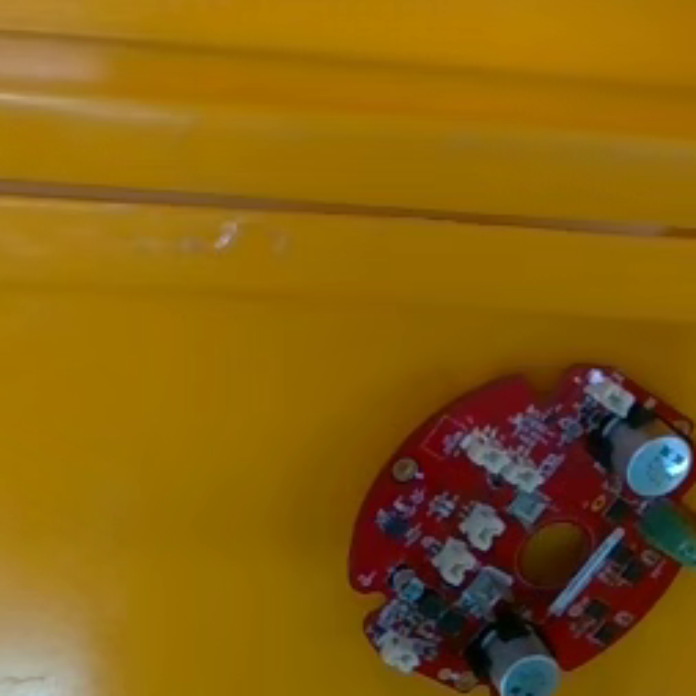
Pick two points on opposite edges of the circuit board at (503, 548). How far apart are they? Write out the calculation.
True span ≈ 9.1 cm
Edge pixels: (390, 662), (657, 396)
Apparent span = √((657 − 390)² + (662 − 396)²) = 377 px
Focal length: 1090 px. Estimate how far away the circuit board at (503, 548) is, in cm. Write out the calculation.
Depth = focal length × true span ÷ apparent span = 1090 × 9.1 ÷ 377 = 26.3 cm
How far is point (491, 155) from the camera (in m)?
0.18
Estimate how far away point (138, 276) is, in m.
0.18
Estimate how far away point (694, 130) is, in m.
0.24
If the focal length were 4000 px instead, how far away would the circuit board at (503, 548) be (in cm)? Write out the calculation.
Depth = focal length × true span ÷ apparent span = 4000 × 9.1 ÷ 377 = 96.6 cm
